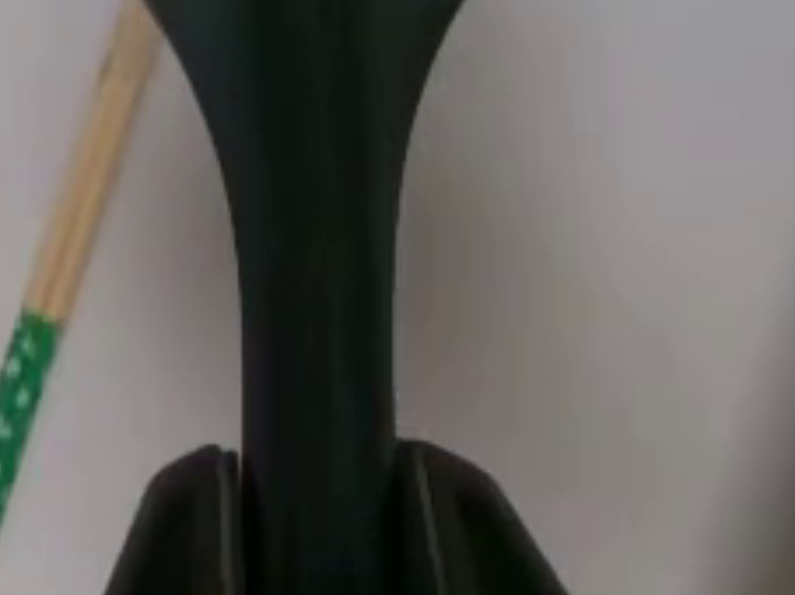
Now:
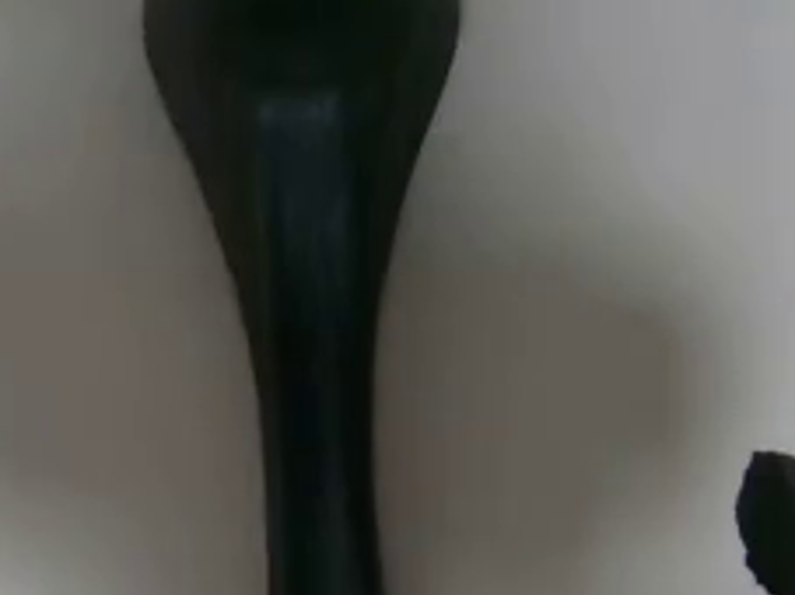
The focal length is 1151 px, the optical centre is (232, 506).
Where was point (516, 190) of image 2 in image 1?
[505, 224]
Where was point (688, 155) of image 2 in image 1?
[592, 233]
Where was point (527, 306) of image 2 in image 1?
[494, 281]
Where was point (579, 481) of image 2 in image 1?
[496, 375]
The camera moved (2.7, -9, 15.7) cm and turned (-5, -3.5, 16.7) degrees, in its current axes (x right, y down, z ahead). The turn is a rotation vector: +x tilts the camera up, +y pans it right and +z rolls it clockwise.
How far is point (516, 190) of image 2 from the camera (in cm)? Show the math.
In image 1: (505, 224)
Lens distortion: small
Without the rotation = (505, 224) rotated by (5, 3.5, -16.7) degrees = (476, 31)
Disparity in y = 31 − 190 = -159 px
Pixels from centre = 31 − 506 = -475 px
Depth = (focal length × move down − pixels from centre × move ahead) / disparity = (1151 × (-9) − (-475) × 15.7) / (-159) = (-10359 − (-7457.5)) / (-159) = -2901.5 / (-159) = 18.2 cm
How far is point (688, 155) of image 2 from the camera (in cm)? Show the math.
In image 1: (592, 233)
Lens distortion: small
Without the rotation = (592, 233) rotated by (5, 3.5, -16.7) degrees = (567, 11)
Disparity in y = 11 − 155 = -144 px
Pixels from centre = 11 − 506 = -495 px
Depth = (focal length × move down − pixels from centre × move ahead) / disparity = (1151 × (-9) − (-495) × 15.7) / (-144) = (-10359 − (-7771.5)) / (-144) = -2587.5 / (-144) = 18.0 cm
